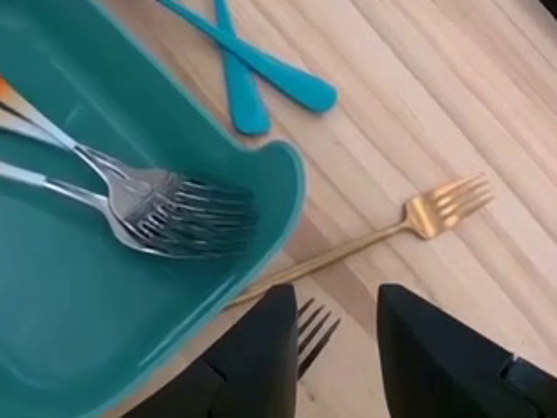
In terms of depth, which comes first from the camera: the gold fork located at x=440, y=209 or the spot at x=514, y=63? Answer: gold fork located at x=440, y=209
how far away is the spot at x=235, y=278 from the camera in this shot
(Unit: cm) Just the number. Answer: 21.9
Can you tell me which is farther away, the spot at x=240, y=85 or the spot at x=473, y=44? Answer: spot at x=473, y=44
Give me the range from the camera to the spot at x=76, y=256. (Unit: cm) Just the number. Answer: 26.4
Would you say the spot at x=415, y=36 lies more than 21 centimeters from where the camera is? (Y/N) Answer: Y
Estimate the distance from the camera to the spot at x=49, y=145. (Unit: cm) Just the number. Answer: 27.3
Please give distance of the spot at x=240, y=85 from the gold fork located at x=440, y=209. (Unit: cm) Just the number. Answer: 13.1
